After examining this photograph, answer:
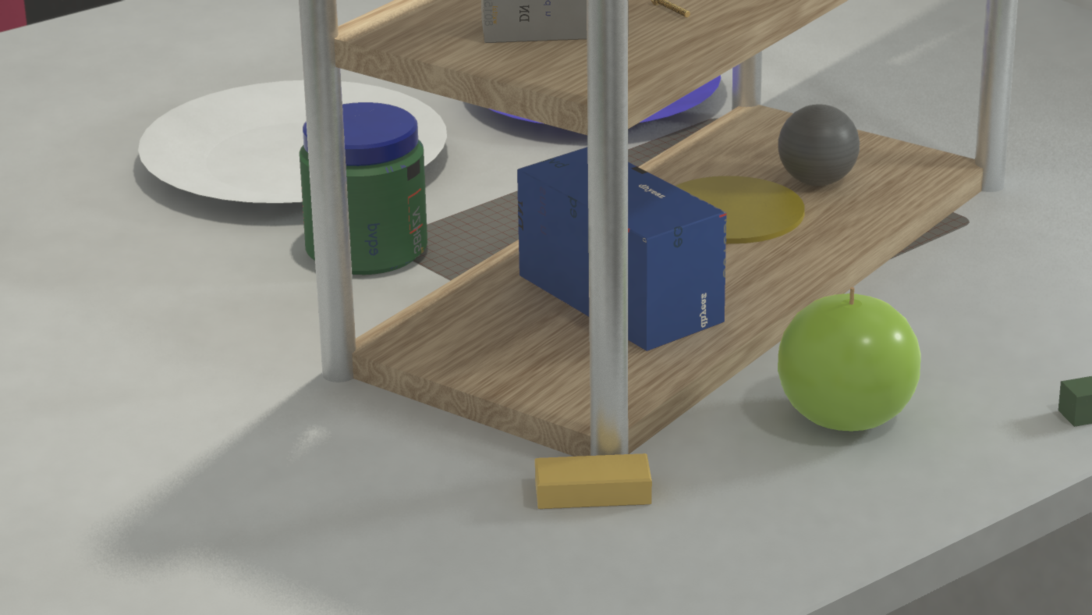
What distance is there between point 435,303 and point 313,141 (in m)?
0.172

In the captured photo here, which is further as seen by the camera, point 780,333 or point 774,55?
point 774,55

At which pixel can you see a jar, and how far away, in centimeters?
(377, 187), 167.5 centimeters

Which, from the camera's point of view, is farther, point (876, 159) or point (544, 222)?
point (876, 159)

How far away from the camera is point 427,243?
1.735 m

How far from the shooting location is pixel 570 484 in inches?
56.44

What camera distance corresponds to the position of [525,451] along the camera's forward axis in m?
1.499

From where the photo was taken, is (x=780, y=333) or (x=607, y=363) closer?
(x=607, y=363)

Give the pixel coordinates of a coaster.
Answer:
(749, 206)

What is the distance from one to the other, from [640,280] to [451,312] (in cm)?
13.8

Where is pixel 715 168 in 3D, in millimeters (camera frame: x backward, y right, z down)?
(-1813, 121, -99)

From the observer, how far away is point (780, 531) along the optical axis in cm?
141.6

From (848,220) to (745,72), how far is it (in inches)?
8.29

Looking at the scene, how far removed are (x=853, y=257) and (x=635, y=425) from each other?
0.862ft

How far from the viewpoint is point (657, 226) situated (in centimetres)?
154.8

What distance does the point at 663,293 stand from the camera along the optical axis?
155.9cm

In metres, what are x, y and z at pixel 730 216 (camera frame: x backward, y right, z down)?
(-1.731, 0.125, -0.062)

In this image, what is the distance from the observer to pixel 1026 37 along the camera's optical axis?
6.817ft

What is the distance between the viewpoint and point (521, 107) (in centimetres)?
141.3
